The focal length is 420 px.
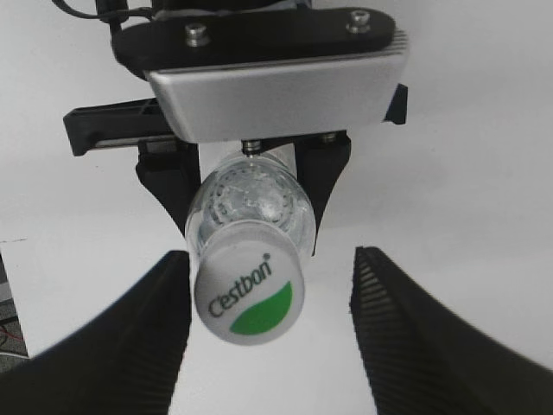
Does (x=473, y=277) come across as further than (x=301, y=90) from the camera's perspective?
Yes

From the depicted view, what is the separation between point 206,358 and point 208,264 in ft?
0.729

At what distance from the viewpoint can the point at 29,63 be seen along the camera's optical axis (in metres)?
0.283

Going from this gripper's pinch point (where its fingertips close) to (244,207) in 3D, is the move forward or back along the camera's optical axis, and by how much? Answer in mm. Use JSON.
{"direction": "forward", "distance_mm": 42}

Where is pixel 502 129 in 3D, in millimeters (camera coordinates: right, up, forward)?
(151, 42, 288)

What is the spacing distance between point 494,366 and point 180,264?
0.232 feet

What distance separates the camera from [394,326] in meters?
0.088

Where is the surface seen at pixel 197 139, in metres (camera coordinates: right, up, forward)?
(-0.024, 0.015, 0.123)

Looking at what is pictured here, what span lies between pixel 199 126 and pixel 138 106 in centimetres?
8.6

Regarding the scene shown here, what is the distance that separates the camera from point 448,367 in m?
0.066

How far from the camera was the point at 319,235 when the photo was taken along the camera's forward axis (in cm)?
29.9

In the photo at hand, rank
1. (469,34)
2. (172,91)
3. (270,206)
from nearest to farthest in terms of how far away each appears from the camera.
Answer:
(172,91) → (270,206) → (469,34)

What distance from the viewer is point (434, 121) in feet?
0.944

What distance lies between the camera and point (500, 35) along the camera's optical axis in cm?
28.0

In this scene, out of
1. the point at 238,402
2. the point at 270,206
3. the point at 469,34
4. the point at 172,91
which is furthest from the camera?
the point at 238,402

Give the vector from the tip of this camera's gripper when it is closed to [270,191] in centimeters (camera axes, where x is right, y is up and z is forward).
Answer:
(-0.2, 2.6, 4.9)

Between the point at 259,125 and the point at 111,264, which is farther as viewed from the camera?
the point at 111,264

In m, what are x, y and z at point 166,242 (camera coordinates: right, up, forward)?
(-0.079, -0.036, 0.300)

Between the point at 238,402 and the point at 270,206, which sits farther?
the point at 238,402

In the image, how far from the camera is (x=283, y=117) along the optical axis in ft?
0.397

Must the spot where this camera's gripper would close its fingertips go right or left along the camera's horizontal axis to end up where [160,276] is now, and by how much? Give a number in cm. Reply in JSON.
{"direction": "left", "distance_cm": 2.6}

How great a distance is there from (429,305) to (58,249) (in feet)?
0.929

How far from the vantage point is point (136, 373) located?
0.075m

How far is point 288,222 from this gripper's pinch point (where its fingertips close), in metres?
0.051

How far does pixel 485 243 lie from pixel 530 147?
0.235 ft

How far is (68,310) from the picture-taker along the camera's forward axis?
306 millimetres

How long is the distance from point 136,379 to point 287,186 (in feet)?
0.360
